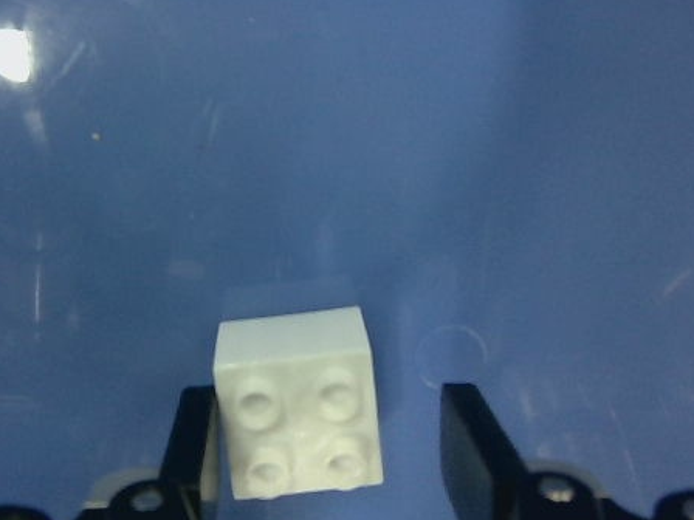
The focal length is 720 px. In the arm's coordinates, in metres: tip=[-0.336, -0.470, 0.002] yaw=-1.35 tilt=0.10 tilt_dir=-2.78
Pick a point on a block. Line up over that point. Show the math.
Block: at (293, 375)
Spot straight below the gripper: (327, 425)
Error right in the picture ≈ -0.008 m
Error up in the picture ≈ 0.019 m
Picture right, in the arm's axes = (cos(yaw), sin(yaw)) = (cos(-1.35), sin(-1.35)) = (0.219, -0.976)
Picture up, in the arm's axes = (-sin(yaw), cos(yaw)) = (0.976, 0.219)
Move = error right * picture right + error up * picture up = -0.008 * (0.219, -0.976) + 0.019 * (0.976, 0.219) = (0.017, 0.012) m
Goal = tip + move = (-0.336, -0.470) + (0.017, 0.012) = (-0.319, -0.458) m
Distance to move = sqrt(0.017^2 + 0.012^2) = 0.021 m
Lined up before the move (within 0.02 m)? 0.021 >= 0.02, so no
